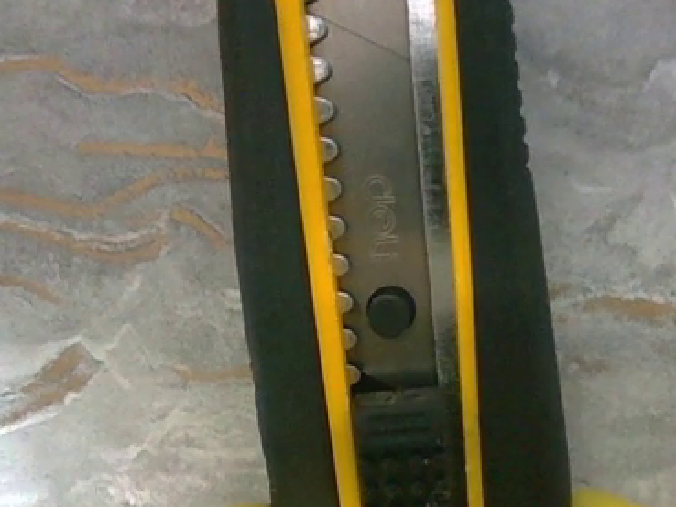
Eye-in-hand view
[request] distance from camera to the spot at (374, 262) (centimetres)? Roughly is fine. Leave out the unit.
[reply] 8
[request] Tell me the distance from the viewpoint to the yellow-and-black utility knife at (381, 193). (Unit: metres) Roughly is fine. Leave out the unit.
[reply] 0.08
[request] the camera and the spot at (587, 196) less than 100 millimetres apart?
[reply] Yes.
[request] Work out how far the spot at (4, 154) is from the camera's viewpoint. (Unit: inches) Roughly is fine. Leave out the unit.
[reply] 4
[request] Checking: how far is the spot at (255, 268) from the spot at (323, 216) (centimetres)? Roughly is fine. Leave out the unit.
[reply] 1
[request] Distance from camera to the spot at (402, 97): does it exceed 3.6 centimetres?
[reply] Yes.
